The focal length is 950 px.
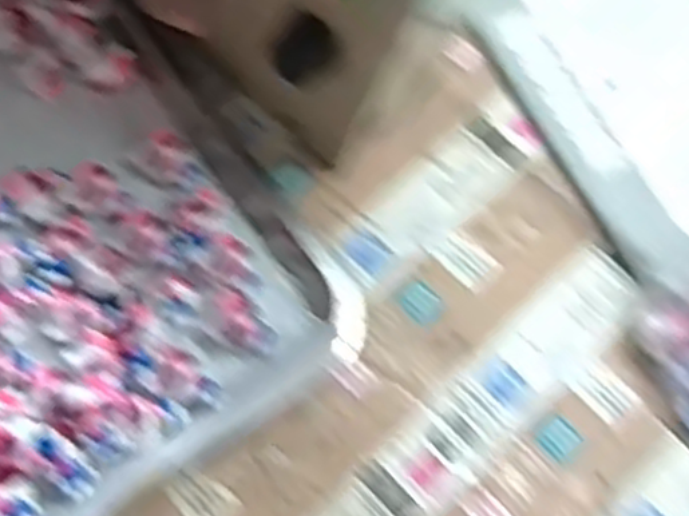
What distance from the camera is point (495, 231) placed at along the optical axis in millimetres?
525

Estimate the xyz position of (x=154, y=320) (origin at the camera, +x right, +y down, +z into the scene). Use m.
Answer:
(-0.089, 0.029, 0.439)

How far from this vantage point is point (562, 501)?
481 mm

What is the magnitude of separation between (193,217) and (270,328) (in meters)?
0.067

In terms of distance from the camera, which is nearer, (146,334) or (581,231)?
(146,334)

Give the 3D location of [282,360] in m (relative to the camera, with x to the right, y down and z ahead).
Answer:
(-0.030, 0.049, 0.457)

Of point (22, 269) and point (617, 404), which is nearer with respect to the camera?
point (22, 269)

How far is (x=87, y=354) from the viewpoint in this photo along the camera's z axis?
423 mm

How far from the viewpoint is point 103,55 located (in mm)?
497

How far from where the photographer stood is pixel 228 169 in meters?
0.517

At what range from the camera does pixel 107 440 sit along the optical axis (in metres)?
0.410

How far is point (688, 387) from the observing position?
1.671 ft

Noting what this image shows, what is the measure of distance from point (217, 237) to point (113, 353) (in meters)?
0.079

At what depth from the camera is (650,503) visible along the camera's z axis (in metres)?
0.485

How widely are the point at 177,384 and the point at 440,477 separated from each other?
0.444 ft

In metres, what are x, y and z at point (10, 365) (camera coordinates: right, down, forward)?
(-0.154, 0.050, 0.423)

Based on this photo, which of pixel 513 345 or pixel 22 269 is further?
pixel 513 345

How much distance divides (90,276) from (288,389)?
0.108m

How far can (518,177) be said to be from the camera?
546 mm

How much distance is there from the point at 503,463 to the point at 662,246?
0.150 m

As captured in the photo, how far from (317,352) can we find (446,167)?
14.3cm
